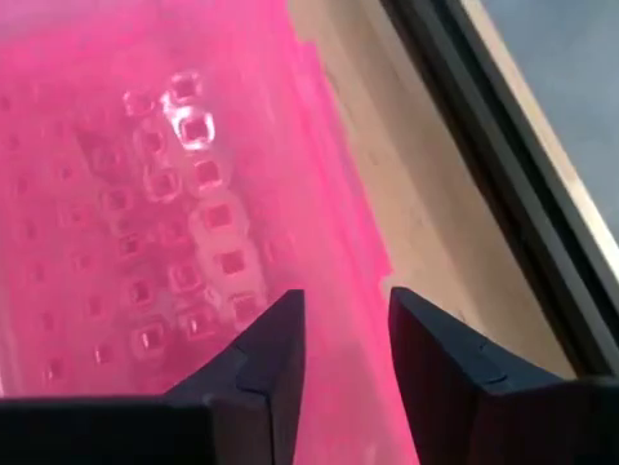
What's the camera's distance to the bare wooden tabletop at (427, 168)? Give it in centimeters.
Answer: It's 16.8 centimeters away.
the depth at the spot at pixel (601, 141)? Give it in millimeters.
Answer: Looks like 1185 millimeters.
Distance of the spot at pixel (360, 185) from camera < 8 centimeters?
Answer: no
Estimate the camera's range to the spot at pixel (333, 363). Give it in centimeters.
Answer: Close to 14.6 centimeters.
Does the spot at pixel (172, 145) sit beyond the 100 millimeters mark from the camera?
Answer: yes
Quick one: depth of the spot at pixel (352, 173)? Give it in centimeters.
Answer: The spot at pixel (352, 173) sits about 16.0 centimeters away.
